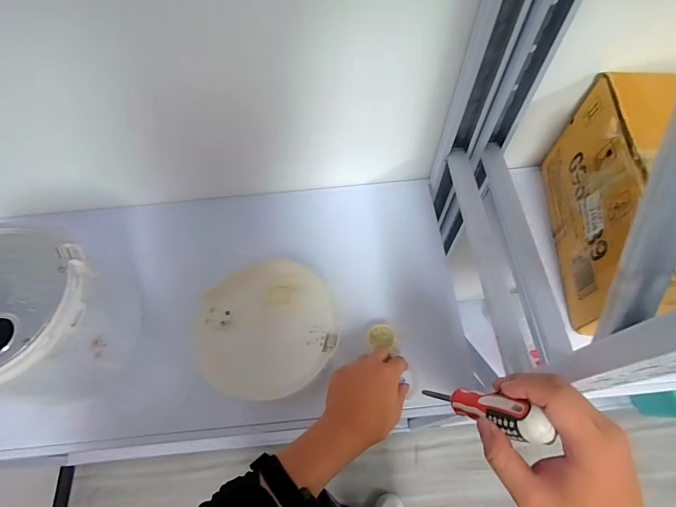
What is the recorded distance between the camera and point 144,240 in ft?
2.31

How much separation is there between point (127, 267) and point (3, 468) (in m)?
1.06

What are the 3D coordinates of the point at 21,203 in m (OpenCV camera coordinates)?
(-0.953, -0.149, 1.174)

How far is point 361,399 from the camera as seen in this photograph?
1.482 feet

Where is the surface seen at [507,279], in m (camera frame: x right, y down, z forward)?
(0.238, 0.037, 0.548)

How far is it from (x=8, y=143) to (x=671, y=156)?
4.651 ft

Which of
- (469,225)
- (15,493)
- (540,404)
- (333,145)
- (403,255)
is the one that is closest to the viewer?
(540,404)

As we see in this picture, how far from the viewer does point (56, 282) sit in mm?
464

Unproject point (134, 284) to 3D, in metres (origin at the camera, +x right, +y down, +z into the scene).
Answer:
(-0.332, 0.051, 0.635)

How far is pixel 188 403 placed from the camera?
61.9 cm

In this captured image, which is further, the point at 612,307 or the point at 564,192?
the point at 564,192

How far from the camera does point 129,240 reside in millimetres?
699

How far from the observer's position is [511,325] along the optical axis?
0.52 metres

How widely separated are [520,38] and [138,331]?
0.67 metres

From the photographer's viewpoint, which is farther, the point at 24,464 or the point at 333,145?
the point at 24,464

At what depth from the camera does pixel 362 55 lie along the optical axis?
73.1 cm

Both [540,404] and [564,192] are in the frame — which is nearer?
[540,404]

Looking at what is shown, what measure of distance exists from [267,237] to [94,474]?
1475mm

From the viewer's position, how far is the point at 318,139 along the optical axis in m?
0.77

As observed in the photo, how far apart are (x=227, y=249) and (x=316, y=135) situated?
0.923ft

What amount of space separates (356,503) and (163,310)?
1057 mm

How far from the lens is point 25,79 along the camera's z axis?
108.8 cm

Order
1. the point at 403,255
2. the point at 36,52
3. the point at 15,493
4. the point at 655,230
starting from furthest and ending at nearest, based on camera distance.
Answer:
the point at 15,493
the point at 36,52
the point at 403,255
the point at 655,230
